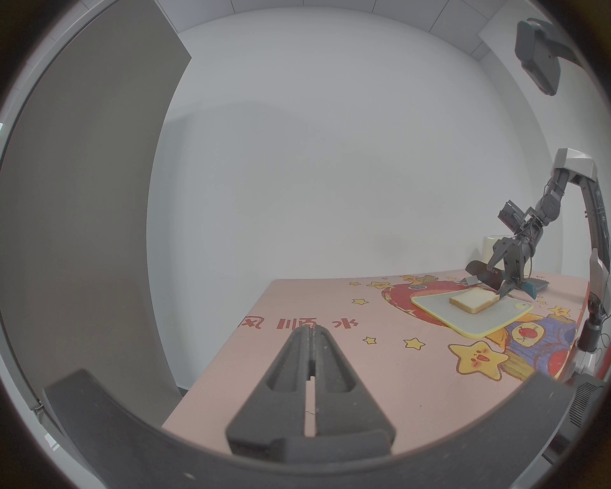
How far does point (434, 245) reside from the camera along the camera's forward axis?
60.0 centimetres

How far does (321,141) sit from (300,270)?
51.3cm

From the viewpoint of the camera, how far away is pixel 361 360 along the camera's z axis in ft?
0.55

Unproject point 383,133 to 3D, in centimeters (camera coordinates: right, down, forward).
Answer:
(33.8, -47.6, 59.3)

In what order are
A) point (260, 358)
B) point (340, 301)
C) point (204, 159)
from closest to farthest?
point (260, 358)
point (340, 301)
point (204, 159)

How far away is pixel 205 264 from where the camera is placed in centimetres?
59.8

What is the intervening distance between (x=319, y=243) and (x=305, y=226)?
0.08 m

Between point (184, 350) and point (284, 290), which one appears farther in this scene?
point (184, 350)

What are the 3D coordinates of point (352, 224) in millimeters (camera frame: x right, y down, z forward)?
(175, -70, 599)

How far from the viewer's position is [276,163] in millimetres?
596

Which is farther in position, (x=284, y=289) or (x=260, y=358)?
(x=284, y=289)

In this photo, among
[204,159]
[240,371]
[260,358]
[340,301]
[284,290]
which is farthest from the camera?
[204,159]

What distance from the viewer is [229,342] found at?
0.665 ft

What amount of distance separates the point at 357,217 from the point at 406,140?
1.458 ft

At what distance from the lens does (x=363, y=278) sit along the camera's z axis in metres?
0.58

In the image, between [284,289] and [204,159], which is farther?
[204,159]

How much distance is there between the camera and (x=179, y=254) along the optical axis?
59.7 cm

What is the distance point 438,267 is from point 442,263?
0.03 m

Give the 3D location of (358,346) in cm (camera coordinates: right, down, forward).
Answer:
(7.3, 13.9, 19.7)

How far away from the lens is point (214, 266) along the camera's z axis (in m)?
0.60

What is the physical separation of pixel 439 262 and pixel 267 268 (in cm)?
72.6

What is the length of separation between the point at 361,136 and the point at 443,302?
0.66 metres

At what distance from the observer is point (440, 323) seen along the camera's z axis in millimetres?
217
